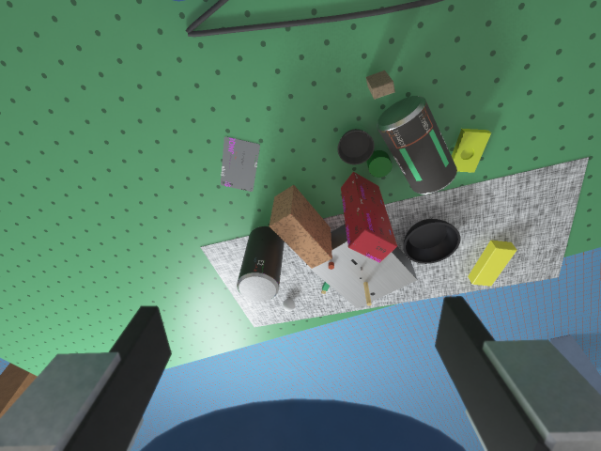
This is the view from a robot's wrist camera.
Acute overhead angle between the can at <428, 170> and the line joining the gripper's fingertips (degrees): 57
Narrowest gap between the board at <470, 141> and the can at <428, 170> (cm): 1
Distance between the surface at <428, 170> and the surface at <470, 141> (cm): 9
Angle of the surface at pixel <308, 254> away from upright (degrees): 90
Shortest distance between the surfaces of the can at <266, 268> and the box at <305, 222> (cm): 4
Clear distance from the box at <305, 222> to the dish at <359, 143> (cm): 9
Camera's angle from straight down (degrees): 38
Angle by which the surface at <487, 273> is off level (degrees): 0
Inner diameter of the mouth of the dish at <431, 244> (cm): 9
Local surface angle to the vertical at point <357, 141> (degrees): 90
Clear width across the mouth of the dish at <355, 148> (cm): 5
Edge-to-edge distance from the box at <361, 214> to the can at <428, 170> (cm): 4
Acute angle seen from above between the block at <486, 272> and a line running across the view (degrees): 84
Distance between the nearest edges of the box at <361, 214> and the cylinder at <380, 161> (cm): 2
